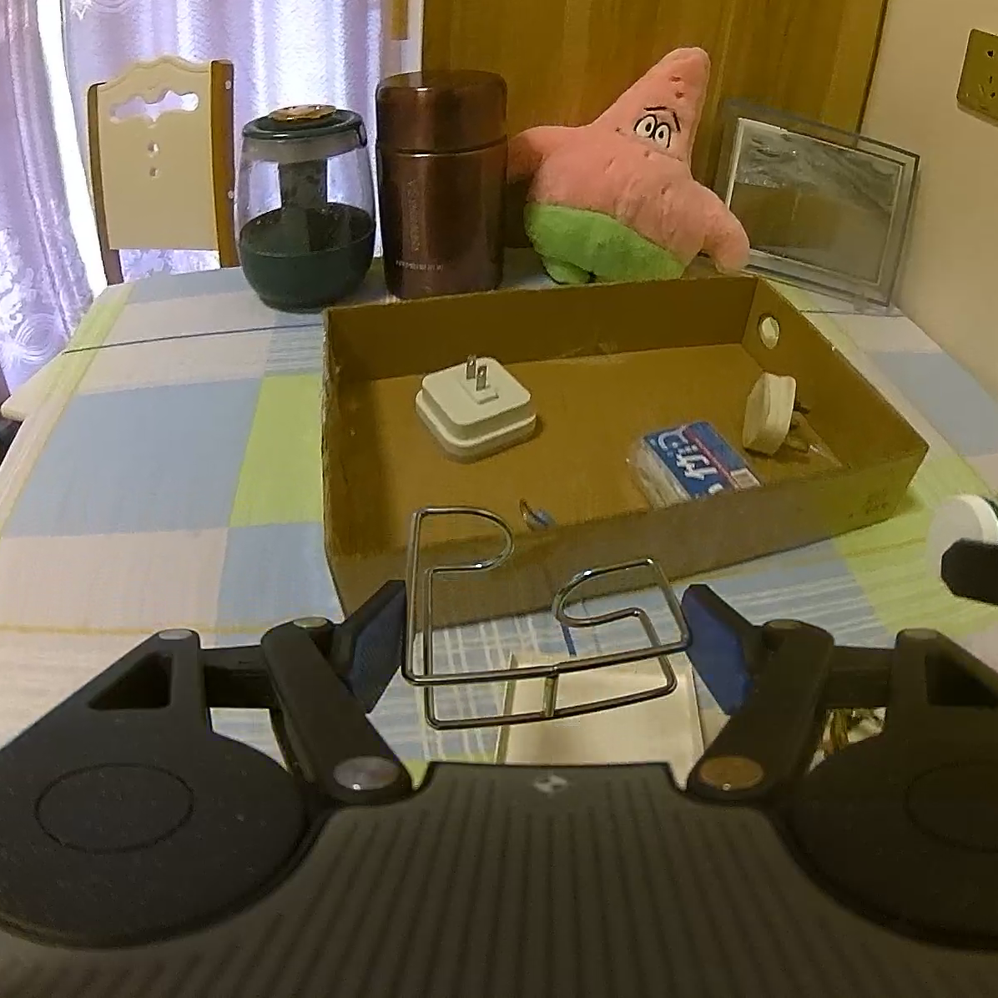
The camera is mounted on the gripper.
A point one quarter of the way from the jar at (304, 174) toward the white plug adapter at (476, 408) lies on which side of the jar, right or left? right
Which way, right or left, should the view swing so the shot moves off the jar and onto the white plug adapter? right
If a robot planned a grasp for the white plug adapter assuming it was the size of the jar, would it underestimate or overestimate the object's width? overestimate
